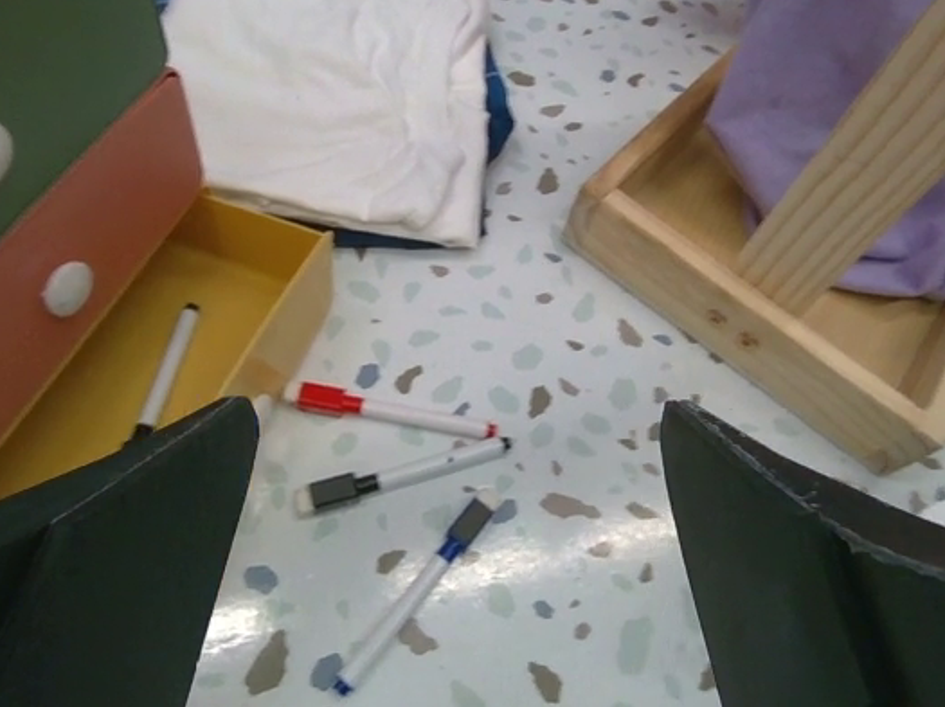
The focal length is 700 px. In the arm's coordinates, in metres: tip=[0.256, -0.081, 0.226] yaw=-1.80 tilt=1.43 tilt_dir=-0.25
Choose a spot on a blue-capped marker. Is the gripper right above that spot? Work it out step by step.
Blue-capped marker: at (477, 513)
Spot straight below the gripper: (411, 603)
Gap right in the image ≈ 0.030 m
Gap up in the image ≈ 0.041 m
Image right, in the arm's axes = (cos(yaw), sin(yaw)) = (cos(-1.80), sin(-1.80)) = (-0.227, -0.974)
Image up, in the arm's axes = (-sin(yaw), cos(yaw)) = (0.974, -0.227)
Move = gap right × image right + gap up × image up = 0.030 × (-0.227, -0.974) + 0.041 × (0.974, -0.227) = (0.033, -0.039) m
New position = tip + move = (0.256, -0.081) + (0.033, -0.039) = (0.289, -0.120) m
Length of the move = √(0.033² + (-0.039)²) = 0.051 m
Lined up (within 0.02 m)? 0.051 ≥ 0.02, so no
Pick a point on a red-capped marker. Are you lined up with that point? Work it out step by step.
Red-capped marker: at (326, 400)
Spot straight below the gripper: (411, 603)
Gap right in the image ≈ -0.049 m
Gap up in the image ≈ 0.096 m
Image right, in the arm's axes = (cos(yaw), sin(yaw)) = (cos(-1.80), sin(-1.80)) = (-0.227, -0.974)
Image up, in the arm's axes = (-sin(yaw), cos(yaw)) = (0.974, -0.227)
Move = gap right × image right + gap up × image up = -0.049 × (-0.227, -0.974) + 0.096 × (0.974, -0.227) = (0.105, 0.026) m
New position = tip + move = (0.256, -0.081) + (0.105, 0.026) = (0.361, -0.055) m
Length of the move = √(0.105² + 0.026²) = 0.108 m
Lined up (within 0.02 m)? 0.108 ≥ 0.02, so no
